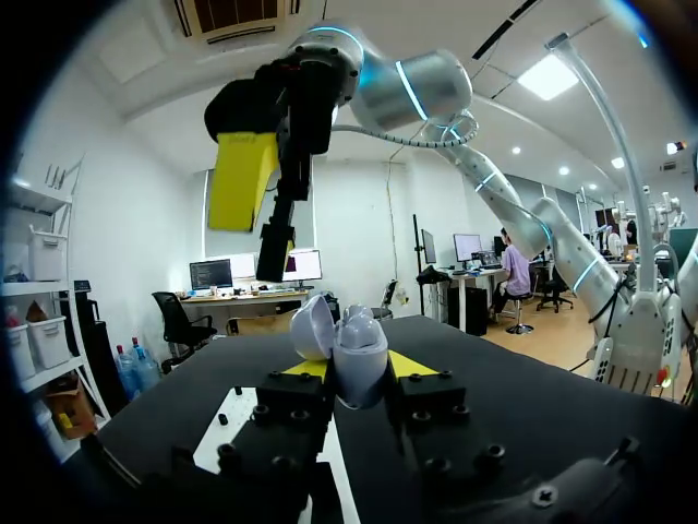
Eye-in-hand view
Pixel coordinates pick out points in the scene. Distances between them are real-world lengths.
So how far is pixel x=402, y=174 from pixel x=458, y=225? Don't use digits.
one hundred nine centimetres
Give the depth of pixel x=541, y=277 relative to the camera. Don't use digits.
two hundred eighty-seven centimetres
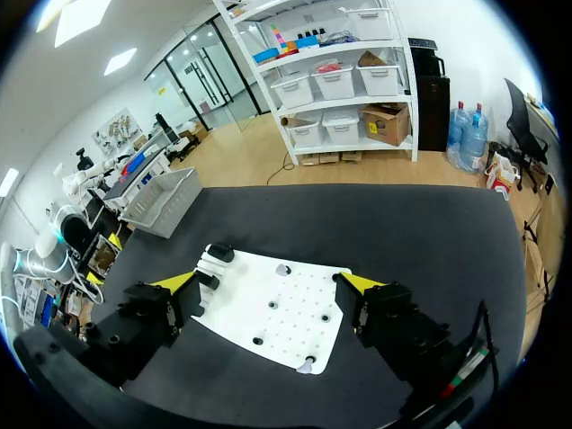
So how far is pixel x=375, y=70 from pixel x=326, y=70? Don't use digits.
thirty-four centimetres
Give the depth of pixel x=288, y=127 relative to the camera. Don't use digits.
one hundred fifty-two centimetres
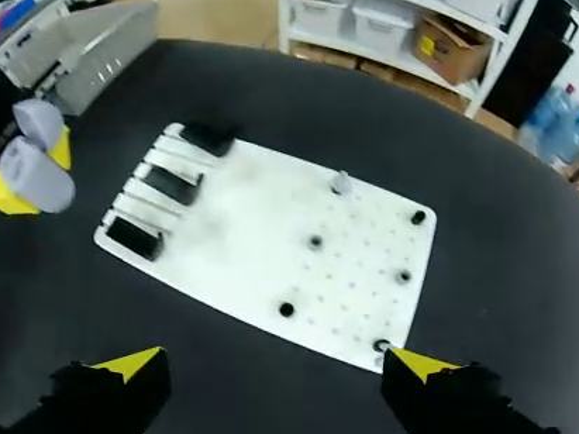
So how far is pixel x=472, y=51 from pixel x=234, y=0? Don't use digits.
one hundred ninety-five centimetres
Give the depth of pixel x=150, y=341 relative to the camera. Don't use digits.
twenty-one centimetres
